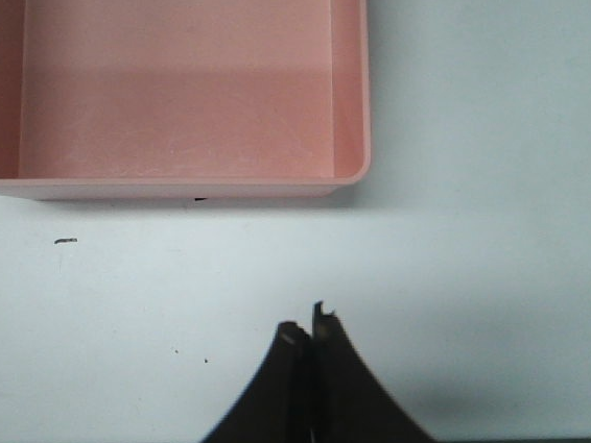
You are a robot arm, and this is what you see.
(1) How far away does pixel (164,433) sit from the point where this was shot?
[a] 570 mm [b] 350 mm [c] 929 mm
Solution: [b] 350 mm
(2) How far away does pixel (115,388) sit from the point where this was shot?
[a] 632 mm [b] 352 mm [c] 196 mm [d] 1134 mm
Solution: [b] 352 mm
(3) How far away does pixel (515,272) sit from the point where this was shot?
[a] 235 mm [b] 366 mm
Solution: [b] 366 mm
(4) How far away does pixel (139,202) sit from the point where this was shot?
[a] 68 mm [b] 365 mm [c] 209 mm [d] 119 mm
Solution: [b] 365 mm
